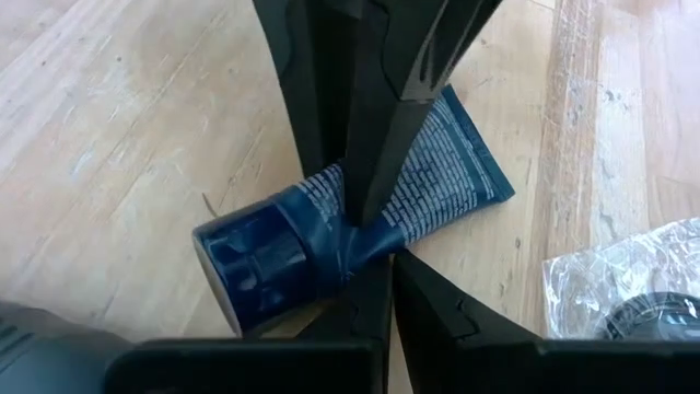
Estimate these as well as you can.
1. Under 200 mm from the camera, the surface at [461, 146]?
Yes.
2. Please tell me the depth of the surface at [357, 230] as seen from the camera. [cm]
9.5 cm.
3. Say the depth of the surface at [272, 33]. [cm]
9.2 cm.
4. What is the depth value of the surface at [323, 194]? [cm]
9.5 cm.
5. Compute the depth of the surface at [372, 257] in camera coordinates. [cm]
9.6 cm.
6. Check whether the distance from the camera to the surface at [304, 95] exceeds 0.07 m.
Yes.
